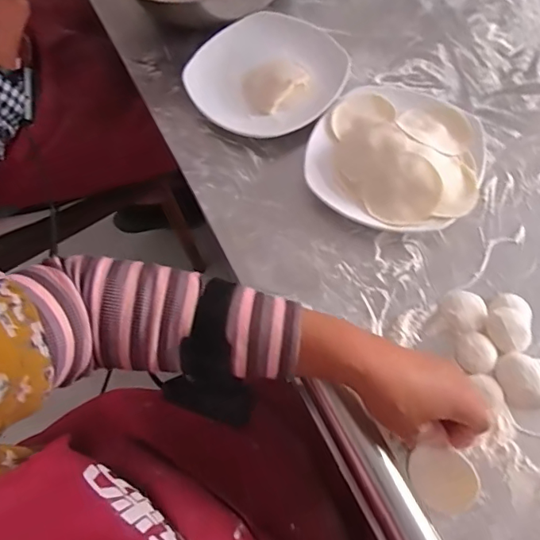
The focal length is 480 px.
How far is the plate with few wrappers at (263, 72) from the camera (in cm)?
58.7
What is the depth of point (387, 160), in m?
0.49
